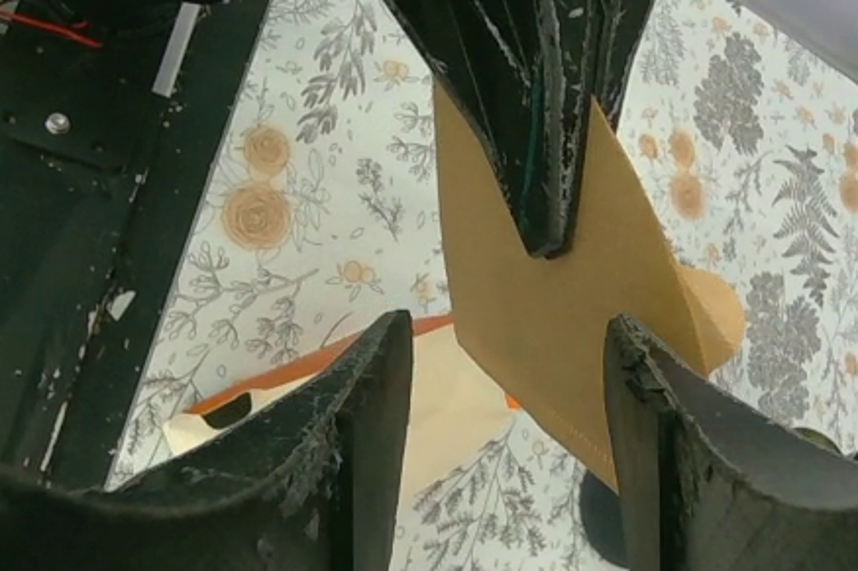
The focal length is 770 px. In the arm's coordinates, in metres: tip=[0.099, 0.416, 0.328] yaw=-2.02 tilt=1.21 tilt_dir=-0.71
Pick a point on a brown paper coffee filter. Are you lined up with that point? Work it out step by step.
Brown paper coffee filter: at (531, 316)
Going straight down, the gripper lands at: (169, 394)
Error right in the image: about 0.026 m
Error up in the image: about 0.008 m
Image right, in the arm's axes = (cos(yaw), sin(yaw)) = (cos(-2.02), sin(-2.02)) = (-0.434, -0.901)
Image up, in the arm's axes = (-sin(yaw), cos(yaw)) = (0.901, -0.434)
Move = error right * image right + error up * image up = 0.026 * (-0.434, -0.901) + 0.008 * (0.901, -0.434) = (-0.004, -0.027) m
Goal = tip + move = (0.099, 0.416) + (-0.004, -0.027) = (0.095, 0.389) m
Distance to move = sqrt((-0.004)^2 + (-0.027)^2) = 0.027 m
Lined up (within 0.02 m)? 0.027 >= 0.02, so no
